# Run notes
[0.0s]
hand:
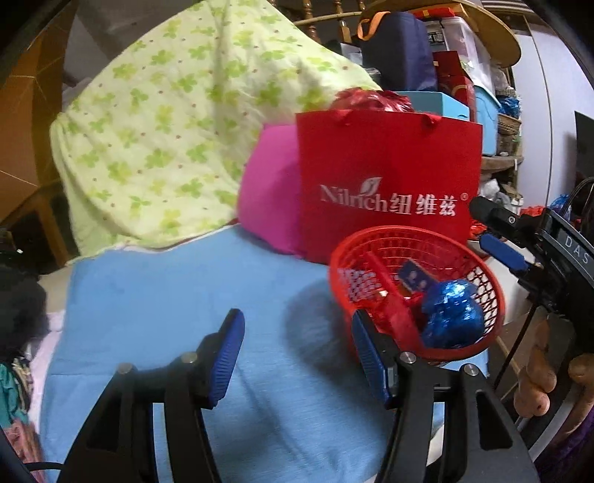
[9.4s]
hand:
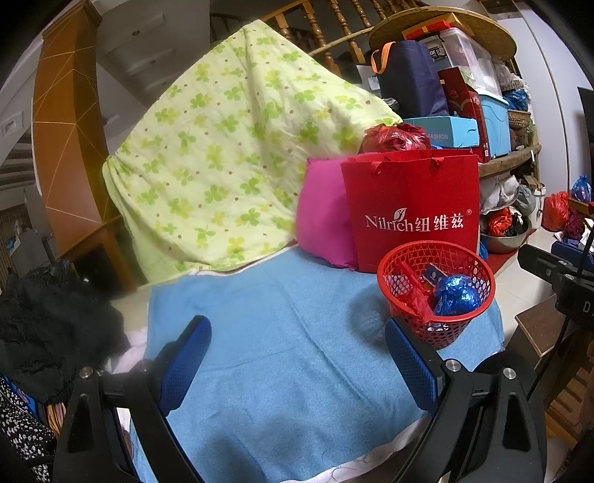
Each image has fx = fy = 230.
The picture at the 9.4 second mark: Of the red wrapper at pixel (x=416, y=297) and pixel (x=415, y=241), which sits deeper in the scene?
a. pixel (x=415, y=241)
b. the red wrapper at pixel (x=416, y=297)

a

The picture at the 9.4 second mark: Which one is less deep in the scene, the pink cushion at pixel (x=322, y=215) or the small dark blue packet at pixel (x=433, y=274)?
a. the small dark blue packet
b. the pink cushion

a

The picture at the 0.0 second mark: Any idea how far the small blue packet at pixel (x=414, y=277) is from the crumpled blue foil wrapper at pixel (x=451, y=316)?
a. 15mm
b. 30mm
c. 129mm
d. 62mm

c

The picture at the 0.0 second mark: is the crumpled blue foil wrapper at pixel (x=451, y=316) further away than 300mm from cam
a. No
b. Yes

a

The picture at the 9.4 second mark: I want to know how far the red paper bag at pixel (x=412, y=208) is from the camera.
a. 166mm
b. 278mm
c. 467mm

c

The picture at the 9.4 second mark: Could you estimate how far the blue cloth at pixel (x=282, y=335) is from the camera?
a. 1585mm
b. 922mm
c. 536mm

c

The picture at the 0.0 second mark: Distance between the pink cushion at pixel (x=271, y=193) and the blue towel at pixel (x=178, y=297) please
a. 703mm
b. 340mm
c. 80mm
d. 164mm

b

